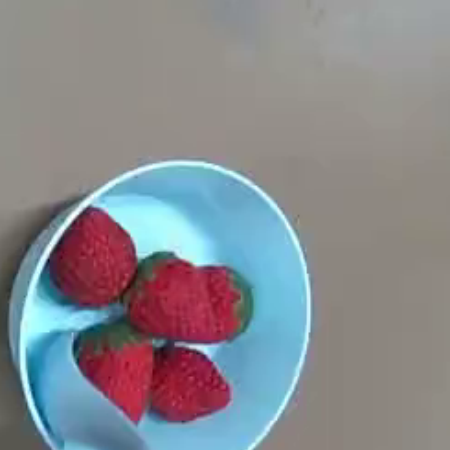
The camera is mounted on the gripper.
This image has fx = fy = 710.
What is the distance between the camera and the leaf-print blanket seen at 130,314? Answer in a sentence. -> I can't answer that: there isn't a leaf-print blanket in the photo.
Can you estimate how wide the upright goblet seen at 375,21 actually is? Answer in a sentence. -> The camera can't see the upright goblet from here.
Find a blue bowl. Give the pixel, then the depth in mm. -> 291,357, 287 millimeters
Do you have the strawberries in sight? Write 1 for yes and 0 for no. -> 1
